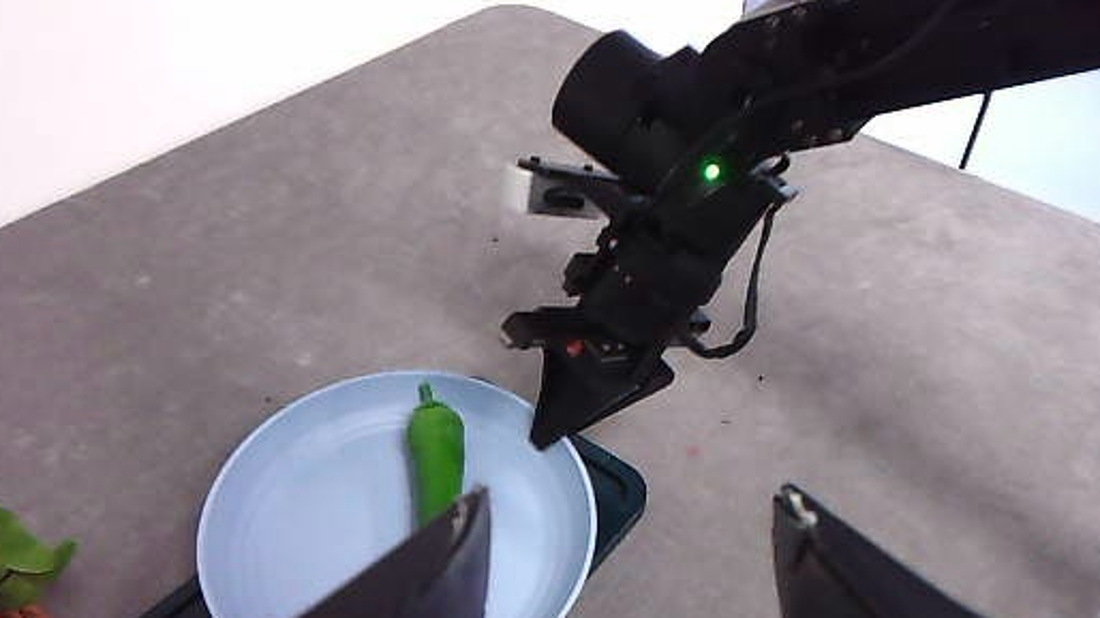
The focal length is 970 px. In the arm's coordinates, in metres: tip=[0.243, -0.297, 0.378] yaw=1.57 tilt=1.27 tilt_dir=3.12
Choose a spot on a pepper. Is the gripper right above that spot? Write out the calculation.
Pepper: at (437, 454)
Spot straight below the gripper: below the picture
Offset right in the picture ≈ -0.092 m
Offset up in the picture ≈ 0.308 m
Picture right, in the arm's axes = (cos(yaw), sin(yaw)) = (cos(1.57), sin(1.57)) = (0.001, 1.000)
Picture up, in the arm's axes = (-sin(yaw), cos(yaw)) = (-1.000, 0.001)
Move = offset right · picture right + offset up · picture up = -0.092 · (0.001, 1.000) + 0.308 · (-1.000, 0.001) = (-0.308, -0.092) m
Target = tip + move = (0.243, -0.297) + (-0.308, -0.092) = (-0.065, -0.389) m
Length of the move = √((-0.308)² + (-0.092)²) = 0.321 m
Lined up (within 0.02 m)? 0.321 ≥ 0.02, so no
